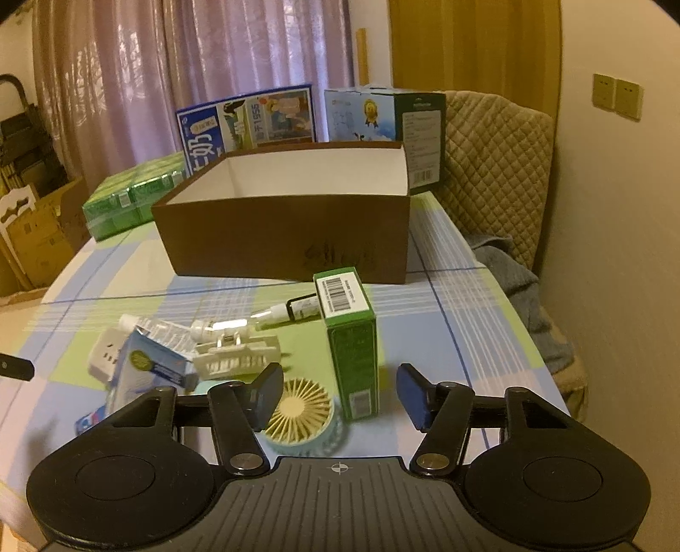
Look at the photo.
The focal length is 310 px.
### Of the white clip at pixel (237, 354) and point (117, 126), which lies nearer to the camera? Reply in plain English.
Of the two, the white clip at pixel (237, 354) and point (117, 126), the one nearest the camera is the white clip at pixel (237, 354).

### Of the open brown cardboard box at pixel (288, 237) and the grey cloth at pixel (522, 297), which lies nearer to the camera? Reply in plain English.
Of the two, the open brown cardboard box at pixel (288, 237) and the grey cloth at pixel (522, 297), the one nearest the camera is the open brown cardboard box.

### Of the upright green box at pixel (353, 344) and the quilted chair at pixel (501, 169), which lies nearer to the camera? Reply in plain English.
Of the two, the upright green box at pixel (353, 344) and the quilted chair at pixel (501, 169), the one nearest the camera is the upright green box.

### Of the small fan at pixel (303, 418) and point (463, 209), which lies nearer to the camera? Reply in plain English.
Of the two, the small fan at pixel (303, 418) and point (463, 209), the one nearest the camera is the small fan at pixel (303, 418).

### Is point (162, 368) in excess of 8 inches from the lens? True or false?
True.

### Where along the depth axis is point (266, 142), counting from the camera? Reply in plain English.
The z-distance from the camera to point (266, 142) is 57.2 centimeters.

